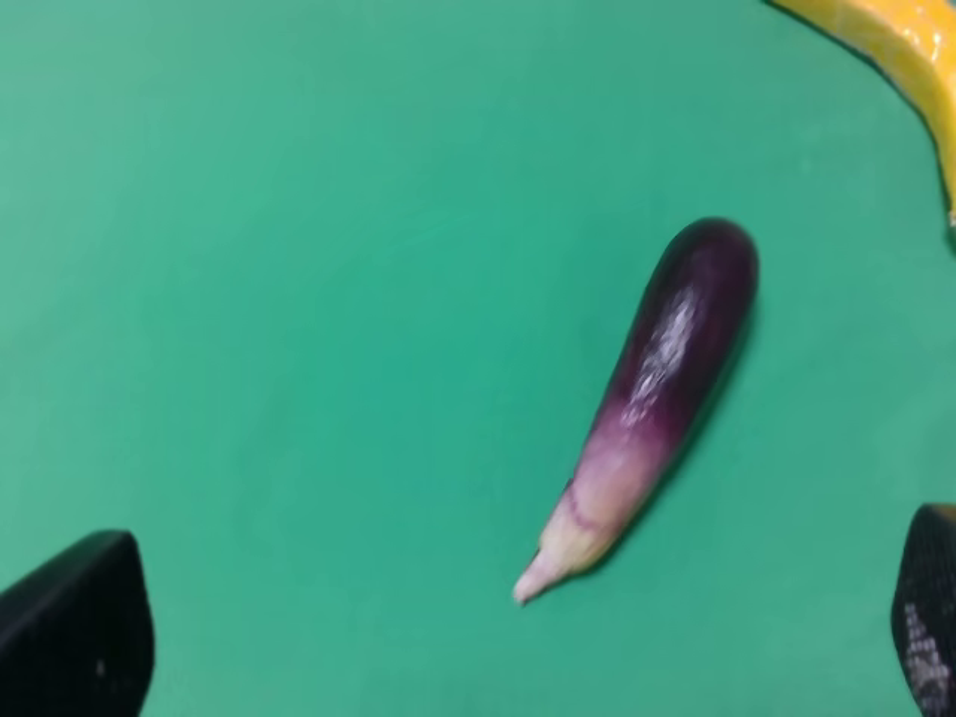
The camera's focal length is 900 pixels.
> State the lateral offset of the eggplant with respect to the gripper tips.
Right 63mm
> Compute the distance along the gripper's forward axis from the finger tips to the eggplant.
Around 207mm
